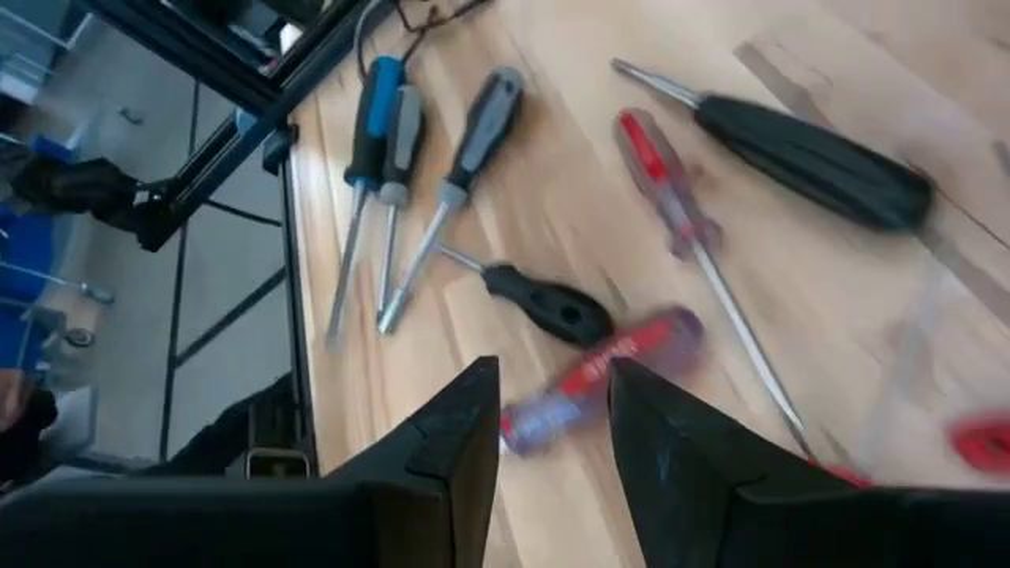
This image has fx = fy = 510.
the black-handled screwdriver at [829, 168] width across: 1.0 inches
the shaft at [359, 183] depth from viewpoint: 15.9 inches
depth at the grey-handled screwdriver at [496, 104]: 13.4 inches
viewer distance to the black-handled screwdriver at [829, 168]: 8.2 inches
